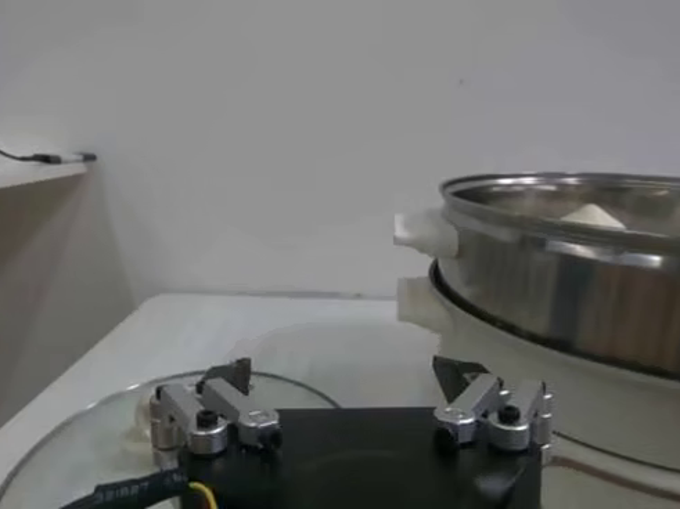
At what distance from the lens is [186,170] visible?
695 millimetres

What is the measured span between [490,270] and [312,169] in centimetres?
43.9

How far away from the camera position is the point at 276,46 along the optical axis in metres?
0.637

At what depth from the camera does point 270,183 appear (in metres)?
0.692

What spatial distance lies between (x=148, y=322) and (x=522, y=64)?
62.3cm

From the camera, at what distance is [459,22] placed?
613 mm

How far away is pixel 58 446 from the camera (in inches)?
14.96

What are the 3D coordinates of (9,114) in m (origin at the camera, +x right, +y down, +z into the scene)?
(-0.521, -0.221, 0.688)

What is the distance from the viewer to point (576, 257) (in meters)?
0.241

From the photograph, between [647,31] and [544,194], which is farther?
[647,31]

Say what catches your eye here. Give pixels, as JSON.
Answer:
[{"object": "yellow wire", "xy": [207, 494]}]

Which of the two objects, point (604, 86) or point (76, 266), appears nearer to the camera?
point (604, 86)

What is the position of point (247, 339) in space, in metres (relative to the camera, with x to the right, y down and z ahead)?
(-0.120, 0.110, 0.581)

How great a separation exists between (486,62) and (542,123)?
114mm

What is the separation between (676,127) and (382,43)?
1.364 feet

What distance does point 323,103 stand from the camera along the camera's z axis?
2.147ft

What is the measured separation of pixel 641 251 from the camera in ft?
0.733
